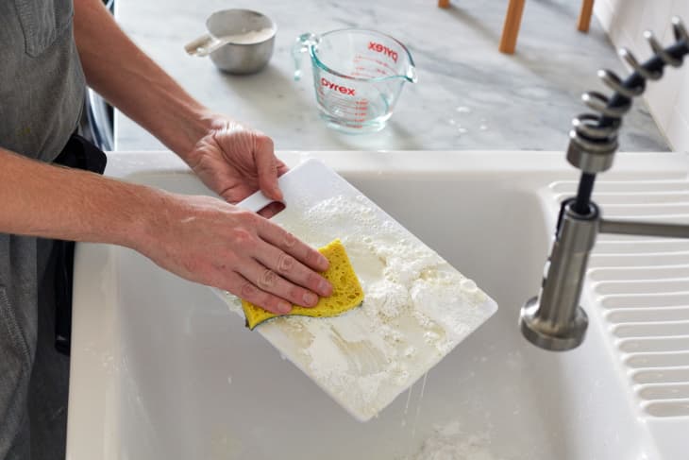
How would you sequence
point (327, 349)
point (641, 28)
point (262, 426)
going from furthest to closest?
point (641, 28) → point (262, 426) → point (327, 349)

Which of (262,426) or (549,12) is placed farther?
(549,12)

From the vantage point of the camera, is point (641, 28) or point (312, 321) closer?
point (312, 321)

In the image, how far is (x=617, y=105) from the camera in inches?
21.6

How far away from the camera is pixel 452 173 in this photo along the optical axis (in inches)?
45.9

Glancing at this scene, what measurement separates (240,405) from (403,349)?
0.86 feet

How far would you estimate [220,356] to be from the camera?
3.75 feet

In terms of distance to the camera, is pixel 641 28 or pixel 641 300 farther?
pixel 641 28

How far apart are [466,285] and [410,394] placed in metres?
0.20

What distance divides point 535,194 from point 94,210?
0.56 metres

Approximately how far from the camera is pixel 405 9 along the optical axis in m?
1.56

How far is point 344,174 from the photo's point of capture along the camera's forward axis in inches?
45.7

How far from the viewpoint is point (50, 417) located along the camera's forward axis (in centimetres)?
113

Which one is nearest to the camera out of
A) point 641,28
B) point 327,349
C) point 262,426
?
point 327,349

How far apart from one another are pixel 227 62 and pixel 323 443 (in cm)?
60

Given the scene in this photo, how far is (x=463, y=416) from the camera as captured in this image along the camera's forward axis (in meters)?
1.10

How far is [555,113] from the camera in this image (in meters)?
1.34

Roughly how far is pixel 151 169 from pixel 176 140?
0.05 m

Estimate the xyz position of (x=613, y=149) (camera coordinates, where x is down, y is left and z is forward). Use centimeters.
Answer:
(-5, -17, 56)

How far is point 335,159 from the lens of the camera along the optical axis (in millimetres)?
1184

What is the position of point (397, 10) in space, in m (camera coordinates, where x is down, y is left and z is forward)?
(-0.37, -0.09, 1.56)

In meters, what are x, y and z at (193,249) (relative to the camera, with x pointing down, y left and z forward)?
(0.02, 0.15, 0.92)

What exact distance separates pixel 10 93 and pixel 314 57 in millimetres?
458
